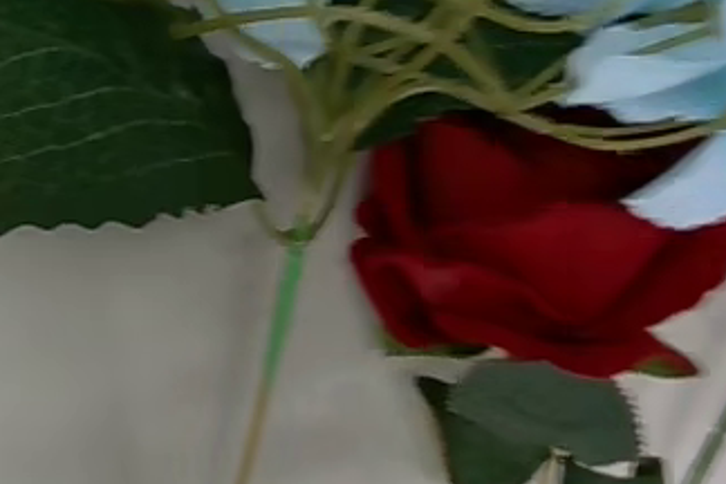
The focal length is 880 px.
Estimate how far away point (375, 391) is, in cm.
24.3
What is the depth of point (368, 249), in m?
0.214
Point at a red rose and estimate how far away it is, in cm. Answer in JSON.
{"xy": [458, 225], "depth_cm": 18.0}
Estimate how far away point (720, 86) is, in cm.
13.6
